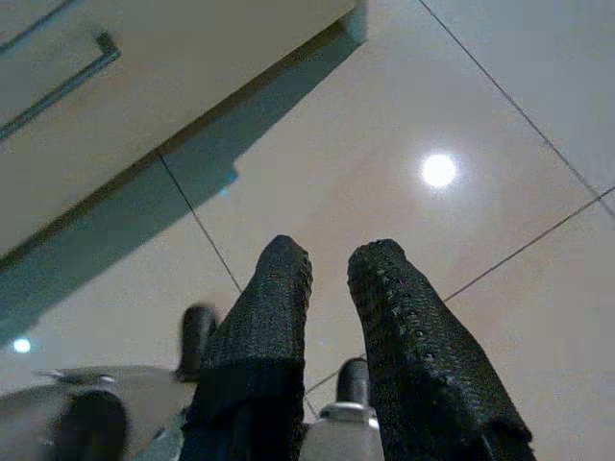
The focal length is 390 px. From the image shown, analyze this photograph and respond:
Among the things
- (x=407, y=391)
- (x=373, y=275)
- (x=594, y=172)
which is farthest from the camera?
(x=594, y=172)

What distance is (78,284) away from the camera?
69.7 cm

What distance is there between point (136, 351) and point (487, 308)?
59.1cm

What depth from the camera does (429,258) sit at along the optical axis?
649 millimetres

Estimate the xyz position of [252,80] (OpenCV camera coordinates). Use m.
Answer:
(-0.104, -0.273, 0.728)

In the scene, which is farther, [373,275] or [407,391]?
[373,275]

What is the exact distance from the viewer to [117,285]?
690 millimetres

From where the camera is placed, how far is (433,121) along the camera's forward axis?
2.259 feet

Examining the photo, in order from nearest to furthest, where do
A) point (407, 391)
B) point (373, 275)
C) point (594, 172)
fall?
point (407, 391), point (373, 275), point (594, 172)

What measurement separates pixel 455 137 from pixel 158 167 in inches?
21.21

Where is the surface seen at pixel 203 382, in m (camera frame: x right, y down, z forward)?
(-0.017, 0.025, 0.063)

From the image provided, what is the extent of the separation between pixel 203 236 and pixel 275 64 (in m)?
0.35

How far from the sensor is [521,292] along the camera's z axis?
0.63 m

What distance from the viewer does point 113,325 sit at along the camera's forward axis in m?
0.68

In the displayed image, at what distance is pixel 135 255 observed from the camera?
0.70 meters

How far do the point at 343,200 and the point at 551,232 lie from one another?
345 millimetres

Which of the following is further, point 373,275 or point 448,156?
point 448,156

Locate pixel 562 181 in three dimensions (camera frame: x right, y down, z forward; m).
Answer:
(0.426, -0.075, 0.649)

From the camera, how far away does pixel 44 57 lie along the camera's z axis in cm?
39.3

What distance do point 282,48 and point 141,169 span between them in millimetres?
337

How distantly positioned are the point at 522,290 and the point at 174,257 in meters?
0.59

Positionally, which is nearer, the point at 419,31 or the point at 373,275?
the point at 373,275

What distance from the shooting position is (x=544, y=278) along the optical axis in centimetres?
62.7
